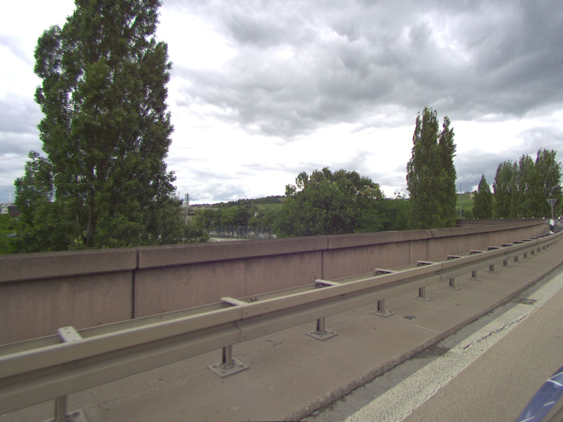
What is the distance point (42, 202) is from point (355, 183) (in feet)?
152

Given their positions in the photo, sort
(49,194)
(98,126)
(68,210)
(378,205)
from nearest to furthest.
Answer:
(98,126)
(68,210)
(49,194)
(378,205)

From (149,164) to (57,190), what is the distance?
4129 millimetres

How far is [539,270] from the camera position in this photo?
881 centimetres

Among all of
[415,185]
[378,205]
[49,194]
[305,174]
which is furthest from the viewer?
[305,174]

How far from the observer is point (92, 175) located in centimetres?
1568

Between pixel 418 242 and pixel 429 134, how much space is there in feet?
129

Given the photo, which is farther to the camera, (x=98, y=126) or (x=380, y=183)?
(x=380, y=183)

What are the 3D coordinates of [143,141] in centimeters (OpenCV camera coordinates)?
(-571, -276, 1438)

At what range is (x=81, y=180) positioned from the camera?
1316 cm

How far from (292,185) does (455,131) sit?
23.2 m

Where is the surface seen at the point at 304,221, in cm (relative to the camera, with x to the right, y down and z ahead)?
(293, 126, 4365)

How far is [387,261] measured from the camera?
7024 millimetres

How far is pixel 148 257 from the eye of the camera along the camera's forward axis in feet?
49.4

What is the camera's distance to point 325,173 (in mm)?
51872

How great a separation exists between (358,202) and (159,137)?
37352 mm

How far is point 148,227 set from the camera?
1515 centimetres

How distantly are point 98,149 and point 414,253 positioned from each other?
39.0 feet

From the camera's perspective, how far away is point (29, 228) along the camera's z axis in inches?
497

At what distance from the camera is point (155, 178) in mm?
15208

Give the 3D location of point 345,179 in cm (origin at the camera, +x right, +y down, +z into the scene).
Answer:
(883, -424, 4815)

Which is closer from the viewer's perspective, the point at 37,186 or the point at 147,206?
the point at 37,186

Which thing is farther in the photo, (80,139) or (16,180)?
(16,180)
